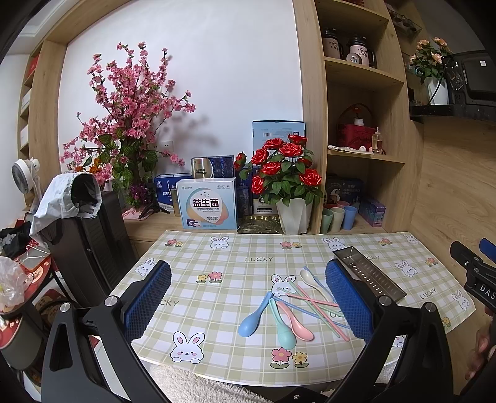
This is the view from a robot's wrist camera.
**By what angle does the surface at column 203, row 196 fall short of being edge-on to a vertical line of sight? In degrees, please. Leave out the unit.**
0

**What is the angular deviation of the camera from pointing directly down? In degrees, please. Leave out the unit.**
71

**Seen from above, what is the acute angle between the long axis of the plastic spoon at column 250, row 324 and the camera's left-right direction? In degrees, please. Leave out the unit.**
57

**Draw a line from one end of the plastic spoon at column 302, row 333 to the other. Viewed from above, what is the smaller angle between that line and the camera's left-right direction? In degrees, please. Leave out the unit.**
62

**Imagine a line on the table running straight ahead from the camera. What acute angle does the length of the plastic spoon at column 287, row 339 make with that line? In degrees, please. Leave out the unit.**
14

